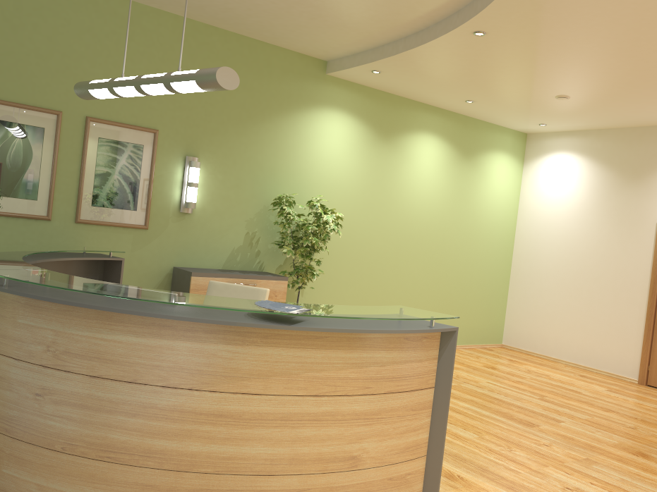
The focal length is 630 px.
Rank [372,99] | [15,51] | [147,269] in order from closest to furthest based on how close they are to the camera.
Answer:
[15,51]
[147,269]
[372,99]

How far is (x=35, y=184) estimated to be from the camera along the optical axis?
562cm

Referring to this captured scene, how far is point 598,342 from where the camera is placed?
28.0ft

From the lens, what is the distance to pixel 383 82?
747 cm

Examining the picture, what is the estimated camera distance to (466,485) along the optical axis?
4050 millimetres

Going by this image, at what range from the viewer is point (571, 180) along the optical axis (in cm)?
903

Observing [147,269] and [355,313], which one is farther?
[147,269]

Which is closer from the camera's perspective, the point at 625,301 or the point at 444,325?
the point at 444,325

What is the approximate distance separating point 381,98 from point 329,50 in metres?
1.24

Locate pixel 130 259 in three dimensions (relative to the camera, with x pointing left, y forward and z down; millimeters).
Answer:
(1953, 6194, 129)

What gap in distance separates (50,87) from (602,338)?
735 cm

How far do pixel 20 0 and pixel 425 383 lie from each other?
4735 millimetres

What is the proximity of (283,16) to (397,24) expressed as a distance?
3.57 feet

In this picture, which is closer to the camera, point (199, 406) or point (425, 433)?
point (199, 406)

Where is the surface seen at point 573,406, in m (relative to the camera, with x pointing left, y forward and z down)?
(-2.53, 6.47, 1.66)

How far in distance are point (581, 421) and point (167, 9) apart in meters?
5.63

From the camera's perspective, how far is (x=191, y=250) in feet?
21.5

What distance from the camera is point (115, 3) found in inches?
232

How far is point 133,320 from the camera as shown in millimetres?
2930

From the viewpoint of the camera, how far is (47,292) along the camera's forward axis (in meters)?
3.13

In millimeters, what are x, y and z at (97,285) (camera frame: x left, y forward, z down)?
(1158, 3147, 196)

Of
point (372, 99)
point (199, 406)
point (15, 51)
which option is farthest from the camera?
point (372, 99)

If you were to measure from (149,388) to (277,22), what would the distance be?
4314 millimetres
